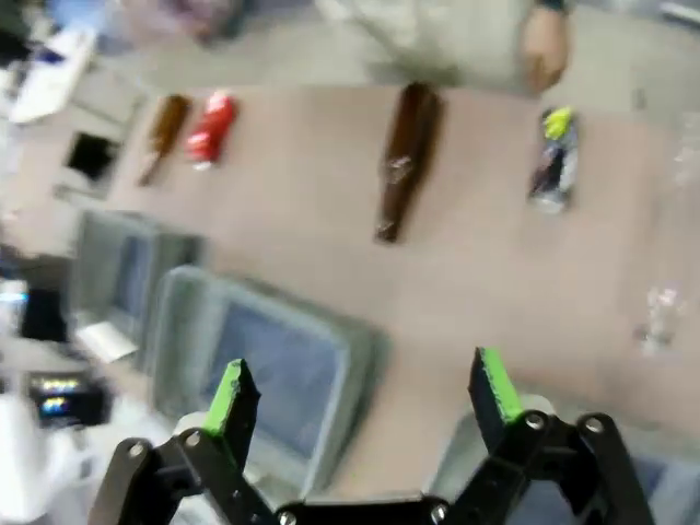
### Please identify which of the spot at pixel (679, 298) and the spot at pixel (403, 260) is nearest the camera.
spot at pixel (679, 298)

### Which is nearest the camera out of the spot at pixel (618, 188) and the spot at pixel (295, 226)?
spot at pixel (618, 188)

### distance from camera to the spot at pixel (382, 289)? (in inches) Just the number.
19.9

